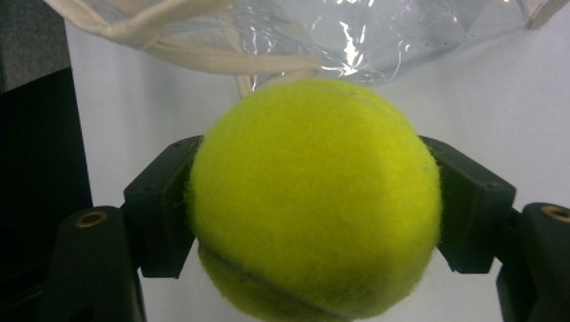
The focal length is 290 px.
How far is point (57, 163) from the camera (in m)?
0.38
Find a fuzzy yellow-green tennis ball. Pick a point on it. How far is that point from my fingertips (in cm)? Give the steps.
Where the fingertips would meet: pixel (307, 177), depth ≈ 11.2 cm
Fuzzy yellow-green tennis ball: pixel (315, 211), depth ≈ 6.4 cm
Forward = object depth − fingertip depth = 6.4 − 11.2 = -4.8 cm
Right of the fingertips ≈ -0.2 cm
Down from the fingertips ≈ 0.5 cm
Total distance = √(forward² + right² + down²) = √((-4.8)² + (-0.2)² + 0.5²) = 4.8 cm
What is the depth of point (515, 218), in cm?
7.3
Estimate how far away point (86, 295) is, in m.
0.05
